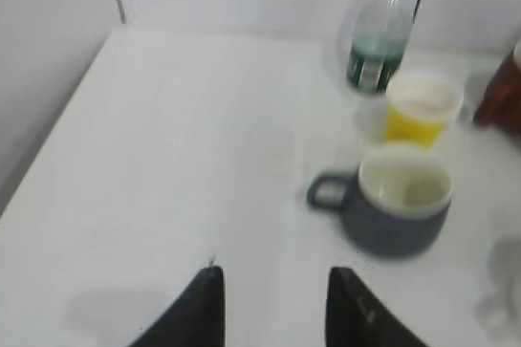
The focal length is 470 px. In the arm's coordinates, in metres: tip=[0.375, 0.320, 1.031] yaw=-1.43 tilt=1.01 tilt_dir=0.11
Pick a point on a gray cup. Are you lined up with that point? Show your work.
Gray cup: pixel (401, 199)
Going straight down, the gripper lands: below the picture
Gap right in the picture ≈ 0.136 m
Gap up in the picture ≈ 0.204 m
Picture right, in the arm's axes = (cos(yaw), sin(yaw)) = (cos(-1.43), sin(-1.43)) = (0.140, -0.990)
Picture up, in the arm's axes = (-sin(yaw), cos(yaw)) = (0.990, 0.140)
Move = gap right × picture right + gap up × picture up = 0.136 × (0.140, -0.990) + 0.204 × (0.990, 0.140) = (0.221, -0.106) m
Target = tip + move = (0.375, 0.320) + (0.221, -0.106) = (0.596, 0.214) m
Distance to move = √(0.221² + (-0.106)²) = 0.245 m
Lined up (within 0.02 m)? 0.245 ≥ 0.02, so no
